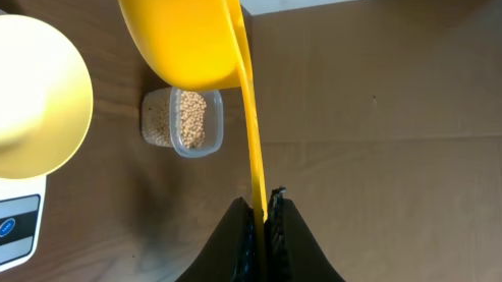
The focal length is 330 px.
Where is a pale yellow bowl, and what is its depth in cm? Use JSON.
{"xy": [14, 100], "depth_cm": 27.2}
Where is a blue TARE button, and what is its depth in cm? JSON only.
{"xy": [8, 225], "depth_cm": 28.1}
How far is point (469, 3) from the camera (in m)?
0.829
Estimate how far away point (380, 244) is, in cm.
85.6
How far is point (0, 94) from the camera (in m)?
0.261
